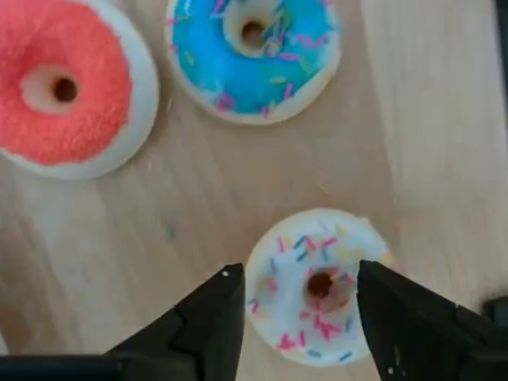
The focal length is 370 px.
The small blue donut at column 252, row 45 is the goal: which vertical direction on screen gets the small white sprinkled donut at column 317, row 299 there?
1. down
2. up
2
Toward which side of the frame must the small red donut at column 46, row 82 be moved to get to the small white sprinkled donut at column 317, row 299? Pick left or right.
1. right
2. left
1
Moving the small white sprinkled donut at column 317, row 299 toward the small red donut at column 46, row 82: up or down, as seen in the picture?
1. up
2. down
1
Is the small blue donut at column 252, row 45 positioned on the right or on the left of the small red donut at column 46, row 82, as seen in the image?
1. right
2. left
1
